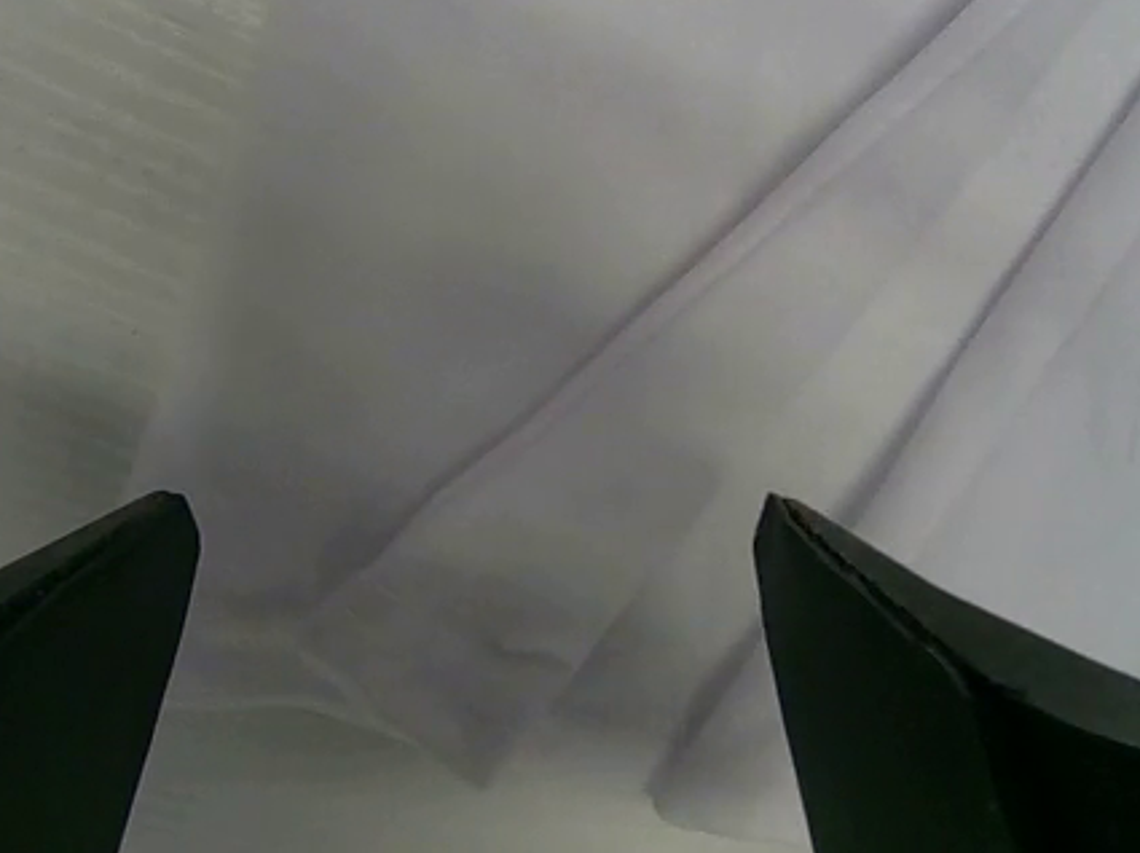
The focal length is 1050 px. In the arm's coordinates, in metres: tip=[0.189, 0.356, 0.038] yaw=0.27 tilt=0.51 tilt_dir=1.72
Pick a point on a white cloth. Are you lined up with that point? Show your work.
White cloth: pixel (537, 312)
Going straight down, the gripper lands at: (469, 452)
Error right in the image ≈ 0.011 m
Error up in the image ≈ 0.024 m
Image right, in the arm's axes = (cos(yaw), sin(yaw)) = (cos(0.27), sin(0.27)) = (0.964, 0.267)
Image up, in the arm's axes = (-sin(yaw), cos(yaw)) = (-0.267, 0.964)
Move = error right × image right + error up × image up = 0.011 × (0.964, 0.267) + 0.024 × (-0.267, 0.964) = (0.004, 0.026) m
New position = tip + move = (0.189, 0.356) + (0.004, 0.026) = (0.193, 0.382) m
Length of the move = √(0.004² + 0.026²) = 0.026 m
Lined up (within 0.02 m)? 0.026 ≥ 0.02, so no
